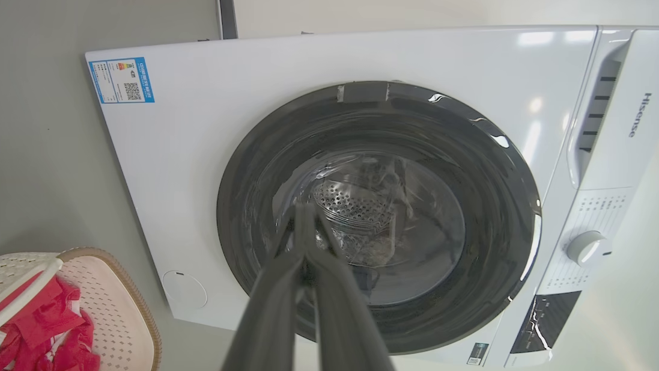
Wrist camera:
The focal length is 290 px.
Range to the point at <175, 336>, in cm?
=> 68.7
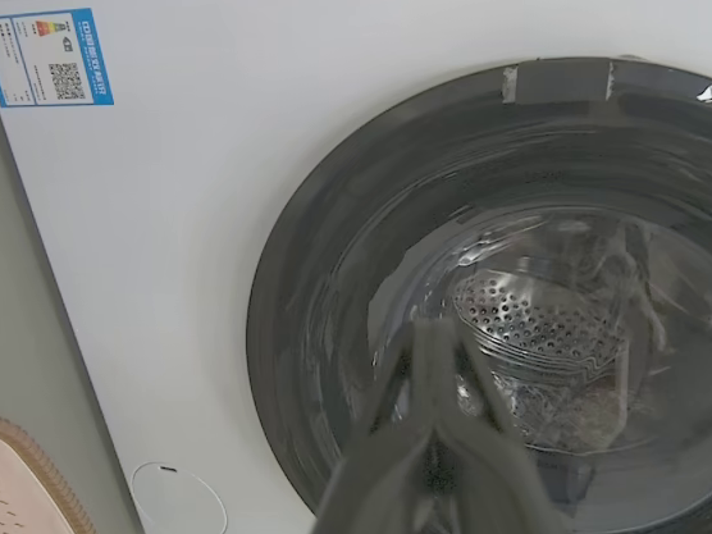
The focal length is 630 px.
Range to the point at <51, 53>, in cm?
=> 46.2
